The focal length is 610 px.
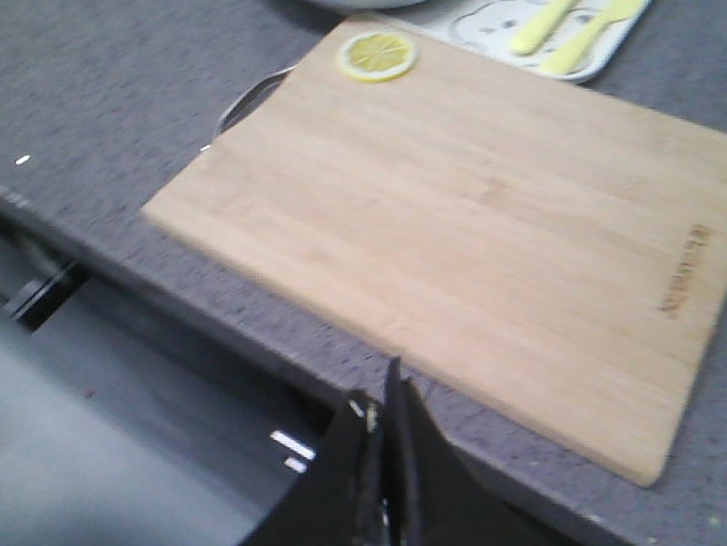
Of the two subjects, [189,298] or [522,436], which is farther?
[189,298]

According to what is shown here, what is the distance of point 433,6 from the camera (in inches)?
20.41

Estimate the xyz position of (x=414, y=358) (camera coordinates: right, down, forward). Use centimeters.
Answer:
(2.7, 4.5, 32.1)

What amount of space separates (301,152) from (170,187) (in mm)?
88

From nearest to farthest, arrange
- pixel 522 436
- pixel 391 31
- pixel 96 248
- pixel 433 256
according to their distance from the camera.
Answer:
pixel 522 436 → pixel 433 256 → pixel 96 248 → pixel 391 31

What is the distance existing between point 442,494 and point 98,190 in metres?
0.400

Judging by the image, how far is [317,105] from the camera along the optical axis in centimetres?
43.3

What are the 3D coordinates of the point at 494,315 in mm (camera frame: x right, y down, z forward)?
(71, 23, 328)

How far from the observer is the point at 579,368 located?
12.11 inches

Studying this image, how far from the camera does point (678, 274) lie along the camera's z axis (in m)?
0.335

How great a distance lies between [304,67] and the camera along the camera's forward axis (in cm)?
45.9

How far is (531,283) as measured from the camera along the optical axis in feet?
1.109

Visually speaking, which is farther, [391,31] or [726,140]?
[391,31]

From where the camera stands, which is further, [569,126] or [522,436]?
[569,126]

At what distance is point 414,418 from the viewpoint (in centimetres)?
9.9

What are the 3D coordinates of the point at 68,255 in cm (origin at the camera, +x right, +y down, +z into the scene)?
(-20.3, -1.2, 42.5)

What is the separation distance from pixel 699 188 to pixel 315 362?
254 millimetres

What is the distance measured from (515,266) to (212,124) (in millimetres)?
249

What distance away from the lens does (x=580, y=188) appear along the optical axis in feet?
1.233

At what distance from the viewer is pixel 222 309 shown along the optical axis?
359 millimetres

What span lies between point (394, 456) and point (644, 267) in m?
0.293

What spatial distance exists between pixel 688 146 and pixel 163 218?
0.337m

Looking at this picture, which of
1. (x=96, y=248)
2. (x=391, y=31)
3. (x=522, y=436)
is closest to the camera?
(x=522, y=436)
